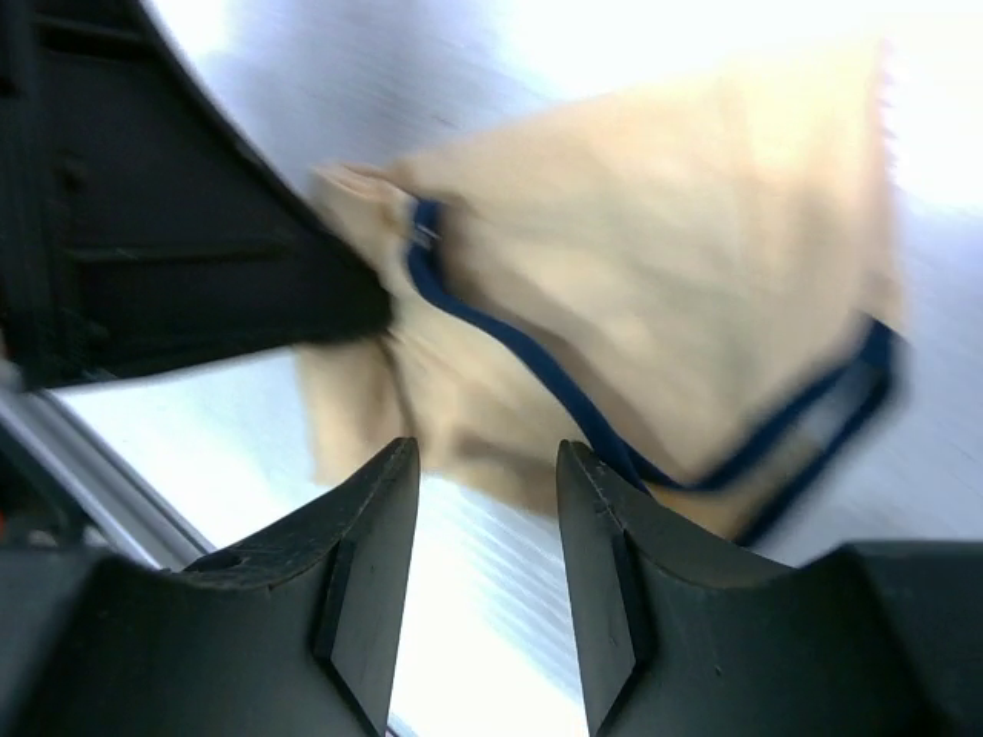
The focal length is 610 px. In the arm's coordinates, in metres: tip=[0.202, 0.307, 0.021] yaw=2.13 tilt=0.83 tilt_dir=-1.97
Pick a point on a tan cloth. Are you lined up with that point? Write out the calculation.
Tan cloth: at (684, 234)
Where the gripper would land if it went straight down: (518, 420)
Offset right in the picture ≈ 0.041 m
Offset up in the picture ≈ 0.051 m
Picture right, in the arm's axes = (cos(yaw), sin(yaw)) = (cos(2.13), sin(2.13)) = (-0.531, 0.848)
Picture up, in the arm's axes = (-sin(yaw), cos(yaw)) = (-0.848, -0.531)
Move = offset right × picture right + offset up × picture up = 0.041 × (-0.531, 0.848) + 0.051 × (-0.848, -0.531) = (-0.065, 0.008) m
Goal = tip + move = (0.202, 0.307) + (-0.065, 0.008) = (0.137, 0.315) m
Distance to move = √((-0.065)² + 0.008²) = 0.065 m
Lined up (within 0.02 m)? 0.065 ≥ 0.02, so no
